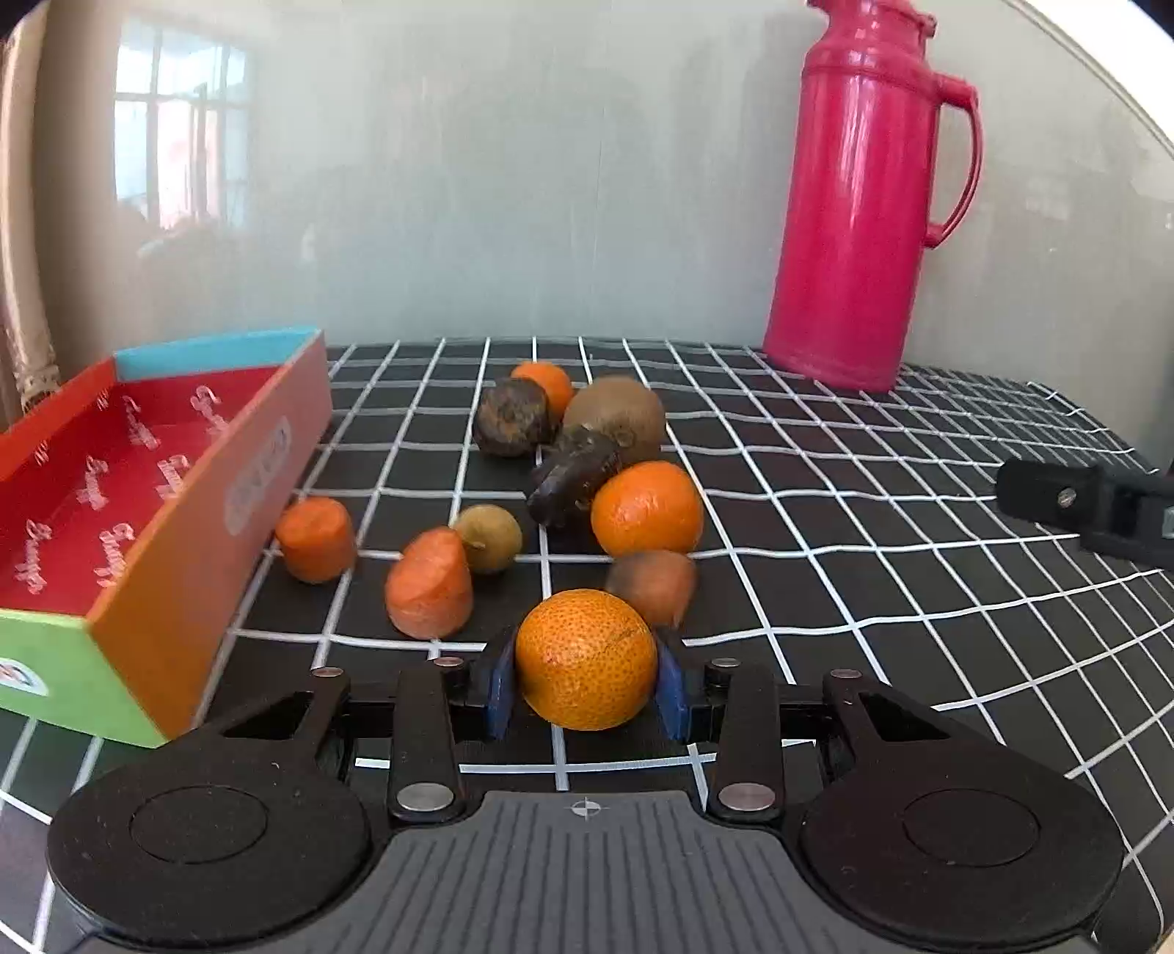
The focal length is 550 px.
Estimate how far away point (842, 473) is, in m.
0.293
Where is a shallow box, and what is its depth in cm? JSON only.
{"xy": [144, 488], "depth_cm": 22.5}
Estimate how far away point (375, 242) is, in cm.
41.8
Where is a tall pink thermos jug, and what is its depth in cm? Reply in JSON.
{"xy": [858, 230], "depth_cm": 36.0}
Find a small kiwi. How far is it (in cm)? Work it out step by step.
Pixel: (491, 534)
Endpoints: (477, 506), (504, 569)
Span in pixels = √((504 - 477)² + (569 - 506)²) = 69 px
Actual span ≈ 2.5 cm
Depth = focal length × actual span / span in pixels = 550 × 2.5 / 69 = 19.9 cm
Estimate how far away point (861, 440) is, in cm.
33.5
